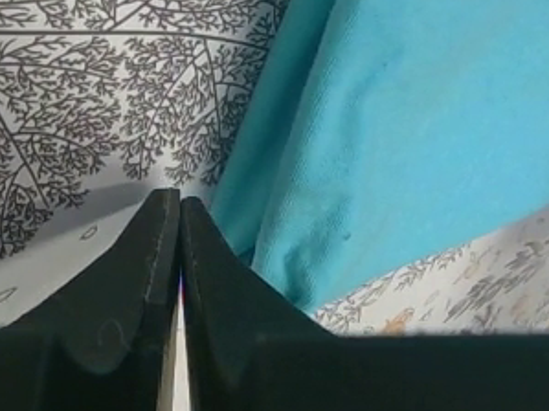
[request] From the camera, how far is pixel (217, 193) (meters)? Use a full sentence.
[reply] Pixel (217, 193) appears at a camera distance of 0.167 meters.
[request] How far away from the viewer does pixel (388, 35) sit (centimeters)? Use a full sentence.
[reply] The distance between the lens and pixel (388, 35) is 15.5 centimeters.
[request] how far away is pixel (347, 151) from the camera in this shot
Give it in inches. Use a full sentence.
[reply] From the lens, pixel (347, 151) is about 6.7 inches away.
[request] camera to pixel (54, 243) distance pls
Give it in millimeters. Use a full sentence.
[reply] Looking through the camera, pixel (54, 243) is about 144 millimeters away.
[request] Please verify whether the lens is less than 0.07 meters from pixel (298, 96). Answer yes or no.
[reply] No.
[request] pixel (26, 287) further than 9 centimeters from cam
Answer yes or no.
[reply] Yes.
